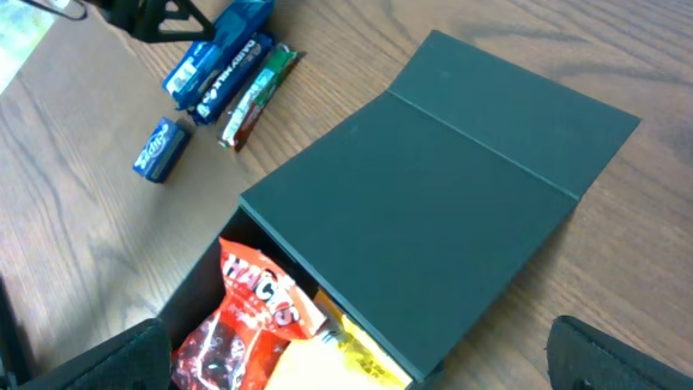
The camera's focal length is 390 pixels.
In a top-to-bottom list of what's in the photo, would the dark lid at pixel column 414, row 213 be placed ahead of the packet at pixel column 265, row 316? Yes
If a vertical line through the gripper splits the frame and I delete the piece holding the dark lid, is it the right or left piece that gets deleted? Right
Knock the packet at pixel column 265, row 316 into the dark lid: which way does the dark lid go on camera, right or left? Right
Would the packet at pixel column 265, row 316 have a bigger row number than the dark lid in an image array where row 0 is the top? Yes
